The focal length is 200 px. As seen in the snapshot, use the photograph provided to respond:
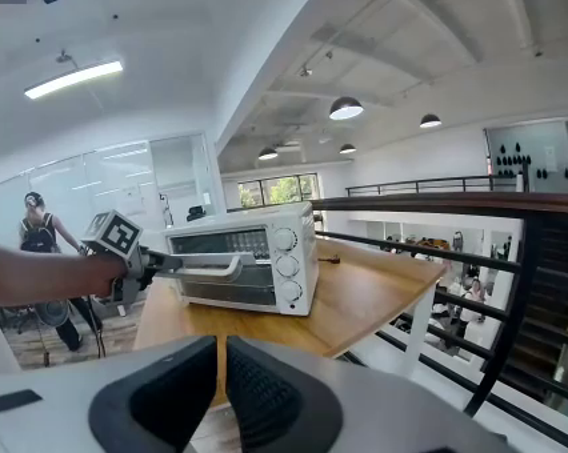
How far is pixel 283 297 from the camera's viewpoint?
0.484 meters

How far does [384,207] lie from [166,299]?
106.8 cm

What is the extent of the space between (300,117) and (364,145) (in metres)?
2.105

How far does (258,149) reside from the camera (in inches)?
216.93

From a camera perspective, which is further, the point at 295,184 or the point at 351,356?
the point at 295,184

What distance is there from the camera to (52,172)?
73.34 inches

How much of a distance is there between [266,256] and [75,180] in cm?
373.9

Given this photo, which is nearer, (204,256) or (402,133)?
(204,256)

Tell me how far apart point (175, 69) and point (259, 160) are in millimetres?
3327

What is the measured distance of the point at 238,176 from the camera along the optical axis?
5.321 meters

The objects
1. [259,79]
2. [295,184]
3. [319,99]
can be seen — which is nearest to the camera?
[259,79]

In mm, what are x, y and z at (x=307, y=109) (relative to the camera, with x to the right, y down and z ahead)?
(702, -2958, 4918)

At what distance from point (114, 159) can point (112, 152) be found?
0.389 feet

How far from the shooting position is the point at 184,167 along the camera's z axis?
10.954ft

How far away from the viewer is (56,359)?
969 mm

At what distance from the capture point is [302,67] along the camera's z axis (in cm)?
305.3

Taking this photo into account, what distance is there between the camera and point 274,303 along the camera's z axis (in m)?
0.509

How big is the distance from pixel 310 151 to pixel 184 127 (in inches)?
159.57

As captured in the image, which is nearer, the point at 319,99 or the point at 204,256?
the point at 204,256

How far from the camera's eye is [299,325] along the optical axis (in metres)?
0.492

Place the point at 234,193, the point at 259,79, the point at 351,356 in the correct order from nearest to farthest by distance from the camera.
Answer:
the point at 351,356 → the point at 259,79 → the point at 234,193

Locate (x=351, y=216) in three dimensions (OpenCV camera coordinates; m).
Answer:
(1.822, -0.273, 5.566)

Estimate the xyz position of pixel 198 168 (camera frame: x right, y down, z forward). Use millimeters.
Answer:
(-1549, -1108, 3430)
